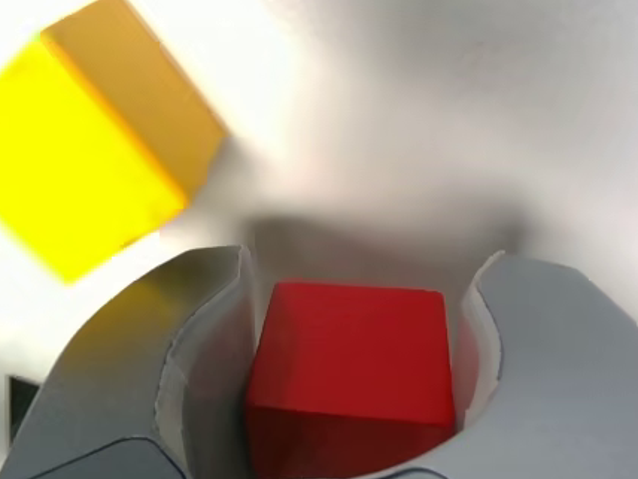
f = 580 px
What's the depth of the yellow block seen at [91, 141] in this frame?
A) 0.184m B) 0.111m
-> B
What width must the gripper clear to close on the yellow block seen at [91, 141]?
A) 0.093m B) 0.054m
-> B
